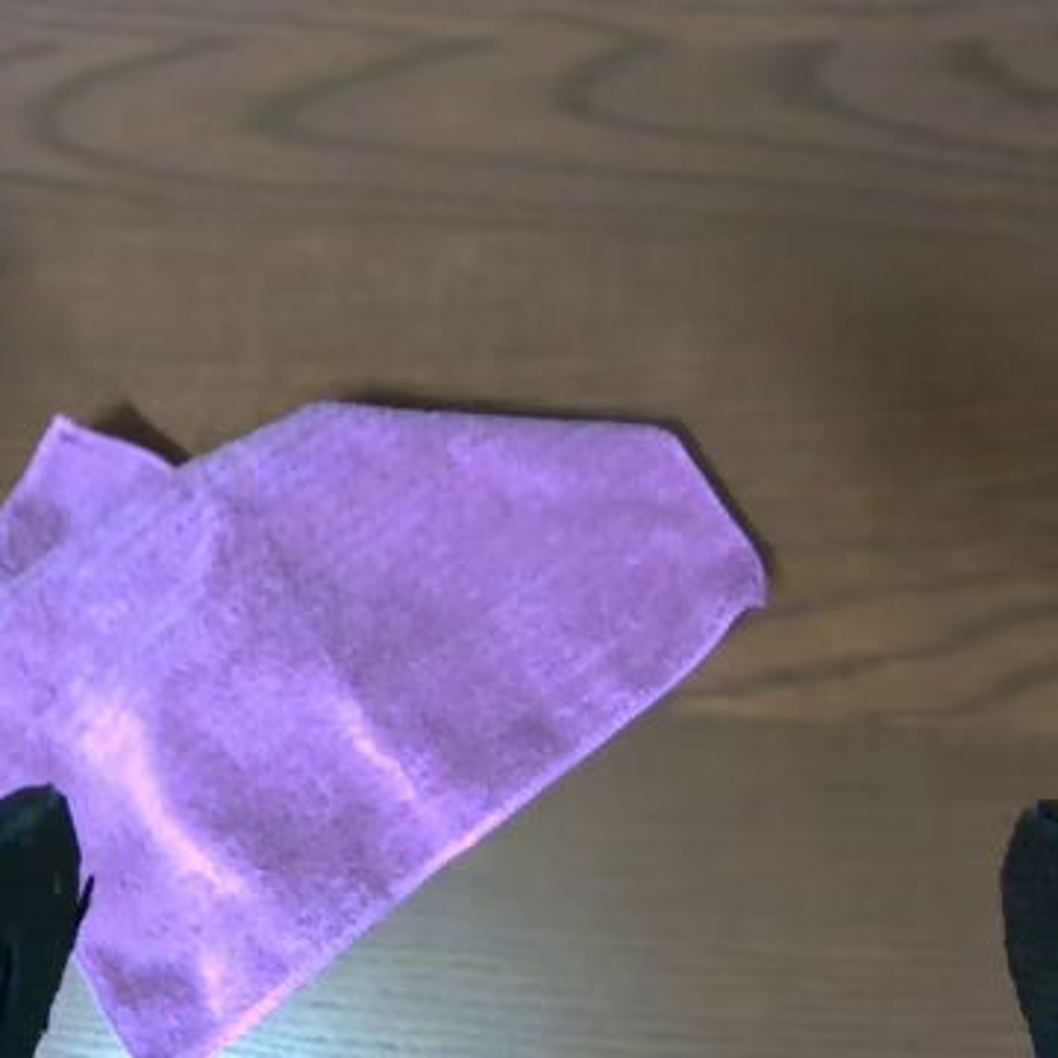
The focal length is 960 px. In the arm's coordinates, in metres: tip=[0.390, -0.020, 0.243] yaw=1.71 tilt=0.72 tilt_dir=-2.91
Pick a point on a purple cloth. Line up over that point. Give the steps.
Purple cloth: pixel (301, 636)
Where the gripper would land: (597, 828)
Error right in the picture ≈ -0.101 m
Error up in the picture ≈ 0.065 m
Picture right, in the arm's axes = (cos(yaw), sin(yaw)) = (cos(1.71), sin(1.71)) = (-0.139, 0.990)
Picture up, in the arm's axes = (-sin(yaw), cos(yaw)) = (-0.990, -0.139)
Move = error right · picture right + error up · picture up = -0.101 · (-0.139, 0.990) + 0.065 · (-0.990, -0.139) = (-0.050, -0.109) m
New position = tip + move = (0.390, -0.020) + (-0.050, -0.109) = (0.340, -0.129) m
Length of the move = √((-0.050)² + (-0.109)²) = 0.120 m
Already lined up (within 0.02 m)? 0.120 ≥ 0.02, so no
